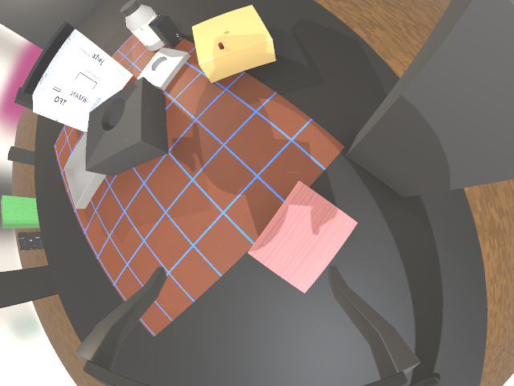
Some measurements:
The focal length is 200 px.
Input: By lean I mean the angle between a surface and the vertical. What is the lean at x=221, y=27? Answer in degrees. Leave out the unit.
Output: 90
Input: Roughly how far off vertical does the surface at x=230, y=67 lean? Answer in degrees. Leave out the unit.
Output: 0
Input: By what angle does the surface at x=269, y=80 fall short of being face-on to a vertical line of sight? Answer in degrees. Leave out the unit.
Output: 0
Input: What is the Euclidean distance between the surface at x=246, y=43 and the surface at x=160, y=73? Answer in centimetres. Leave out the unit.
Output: 14
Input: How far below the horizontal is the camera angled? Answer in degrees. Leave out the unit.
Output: 79
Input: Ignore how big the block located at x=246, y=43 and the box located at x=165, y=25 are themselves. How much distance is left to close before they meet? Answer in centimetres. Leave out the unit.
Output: 5
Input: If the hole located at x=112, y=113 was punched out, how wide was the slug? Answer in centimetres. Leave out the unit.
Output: 4
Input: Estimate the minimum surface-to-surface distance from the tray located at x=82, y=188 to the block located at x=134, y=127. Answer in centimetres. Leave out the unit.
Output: 1
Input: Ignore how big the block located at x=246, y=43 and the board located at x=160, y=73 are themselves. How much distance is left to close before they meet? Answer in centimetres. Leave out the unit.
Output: 2
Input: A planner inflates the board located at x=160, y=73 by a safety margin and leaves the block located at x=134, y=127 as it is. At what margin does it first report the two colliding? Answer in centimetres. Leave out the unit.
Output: 1
